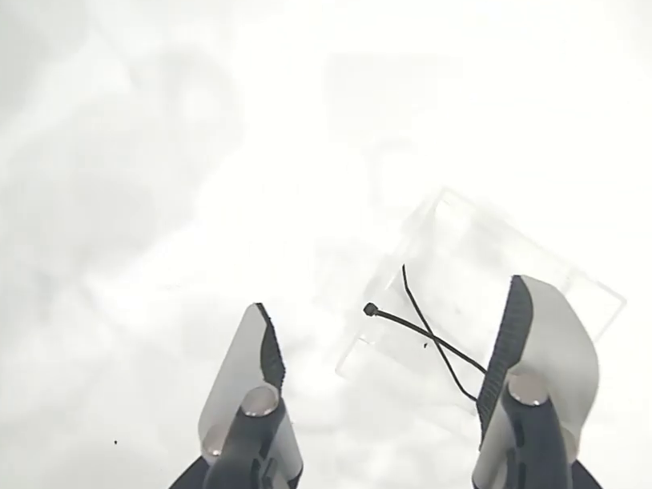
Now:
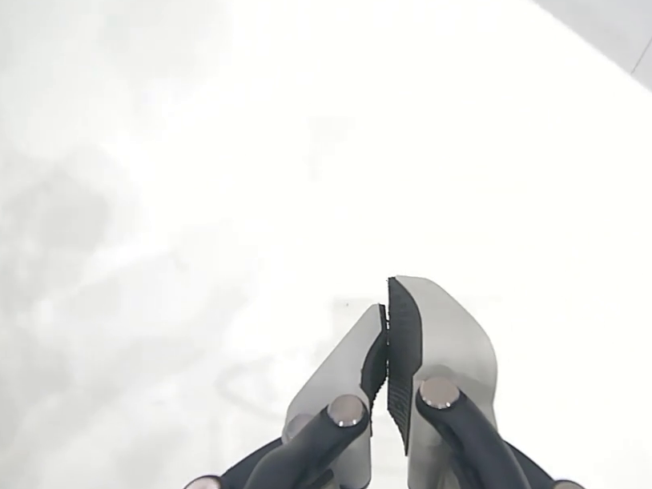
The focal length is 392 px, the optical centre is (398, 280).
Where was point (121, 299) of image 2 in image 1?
[125, 156]
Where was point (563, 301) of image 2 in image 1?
out of view
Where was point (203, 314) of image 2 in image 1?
[223, 186]
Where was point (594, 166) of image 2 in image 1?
out of view
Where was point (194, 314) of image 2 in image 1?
[212, 184]
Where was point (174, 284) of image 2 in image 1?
[190, 143]
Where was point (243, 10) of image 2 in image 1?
out of view
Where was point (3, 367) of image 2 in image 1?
out of view
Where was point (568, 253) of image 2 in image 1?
out of view
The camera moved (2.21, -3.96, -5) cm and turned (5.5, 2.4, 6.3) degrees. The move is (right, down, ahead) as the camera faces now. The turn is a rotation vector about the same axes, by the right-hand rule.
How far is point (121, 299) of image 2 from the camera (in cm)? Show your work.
Match in image 1: (125, 156)
Lens distortion: small
With the camera's turn undone = (125, 156) rotated by (-5.5, -2.4, -6.3) degrees = (96, 225)
Disparity in y = 225 - 299 = -74 px
Pixels from centre = 225 - 280 = -55 px
Depth = (focal length × move down - pixels from centre × move ahead) / disparity = (392 × (-3.96) - (-55) × (-5)) / (-74) = (-1552.32 - 275) / (-74) = -1827.32 / (-74) = 24.7 cm
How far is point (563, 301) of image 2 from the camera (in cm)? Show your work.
Match in image 1: out of view, so can't triangulate
Depth ≈ 25.3 cm
